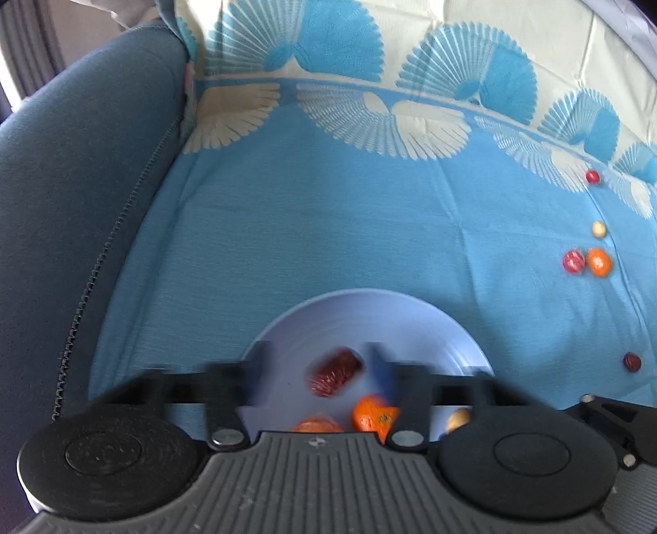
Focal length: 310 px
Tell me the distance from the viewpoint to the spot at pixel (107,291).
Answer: roughly 22.0 cm
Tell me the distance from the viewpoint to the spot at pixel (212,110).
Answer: roughly 37.2 cm
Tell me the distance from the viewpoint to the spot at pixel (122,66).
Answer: roughly 22.7 cm
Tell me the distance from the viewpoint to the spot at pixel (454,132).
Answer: roughly 38.7 cm
